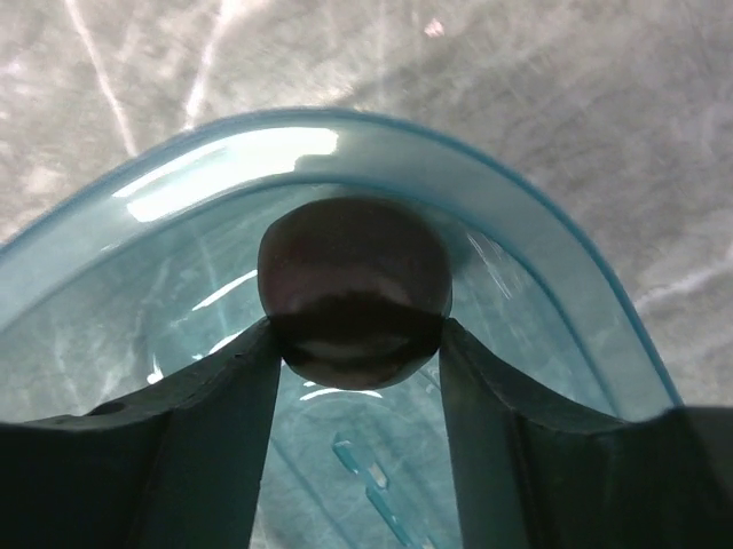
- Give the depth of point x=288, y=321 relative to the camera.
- 13.1 cm
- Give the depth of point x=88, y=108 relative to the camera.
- 17.8 cm
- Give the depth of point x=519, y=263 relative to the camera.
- 16.9 cm
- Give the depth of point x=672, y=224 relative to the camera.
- 15.3 cm
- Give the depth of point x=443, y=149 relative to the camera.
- 15.8 cm
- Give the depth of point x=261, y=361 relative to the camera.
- 12.0 cm
